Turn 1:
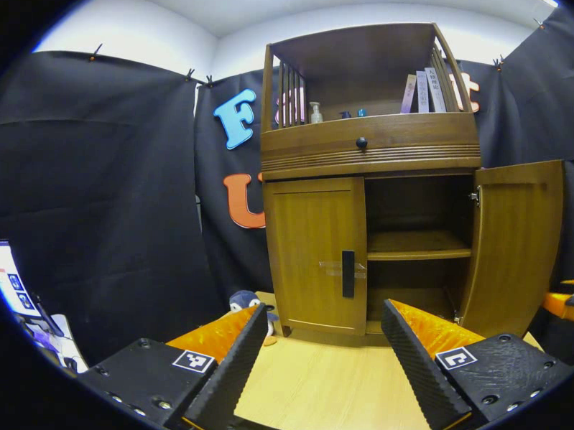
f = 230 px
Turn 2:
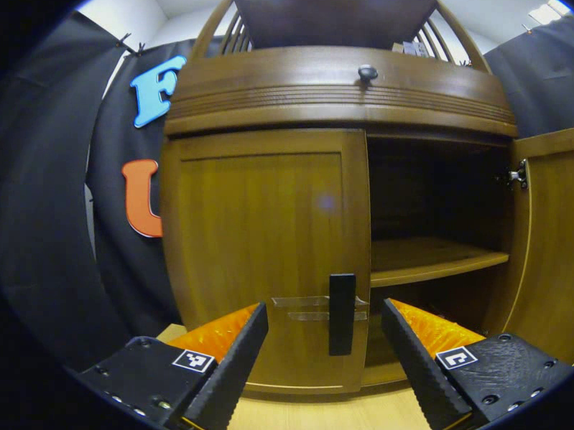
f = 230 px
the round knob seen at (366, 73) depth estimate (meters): 0.22
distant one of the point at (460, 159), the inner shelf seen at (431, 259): point at (460, 159)
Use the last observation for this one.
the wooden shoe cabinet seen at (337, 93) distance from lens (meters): 0.24
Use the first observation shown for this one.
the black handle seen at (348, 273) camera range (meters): 0.51
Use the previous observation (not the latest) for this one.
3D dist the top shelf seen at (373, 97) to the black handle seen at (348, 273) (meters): 0.70
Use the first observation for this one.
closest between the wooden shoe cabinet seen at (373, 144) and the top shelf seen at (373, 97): wooden shoe cabinet
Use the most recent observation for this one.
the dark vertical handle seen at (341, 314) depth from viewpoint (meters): 0.24
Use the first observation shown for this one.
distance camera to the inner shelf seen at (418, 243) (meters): 0.54
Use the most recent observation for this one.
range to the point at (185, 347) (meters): 0.09
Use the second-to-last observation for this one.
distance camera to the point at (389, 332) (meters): 0.12
